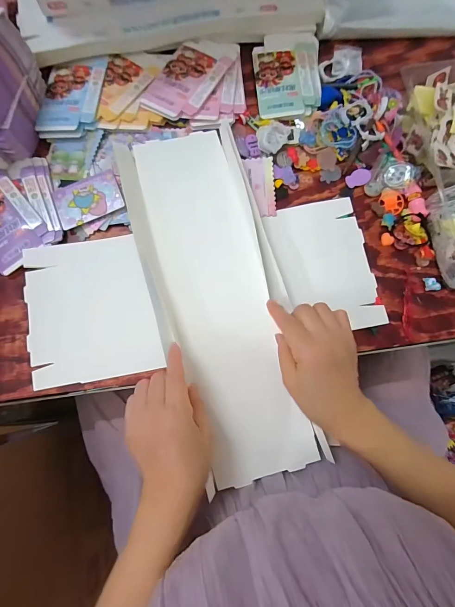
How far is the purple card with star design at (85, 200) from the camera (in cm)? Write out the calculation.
Endpoints: (57, 211), (119, 189)
Actual size ≈ 9.1 cm
Size in pixels = sqrt((119 - 57)^2 + (211 - 189)^2) = 66 px
Focal length ≈ 310 px
Depth = focal length * actual size / size in pixels = 310 * 9.1 / 66 = 42.7 cm
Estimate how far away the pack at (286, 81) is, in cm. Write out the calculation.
Endpoints: (285, 33), (285, 119)
Actual size ≈ 13.0 cm
Size in pixels = 119 - 33 = 86 px
Depth = focal length * actual size / size in pixels = 310 * 13.0 / 86 = 46.9 cm
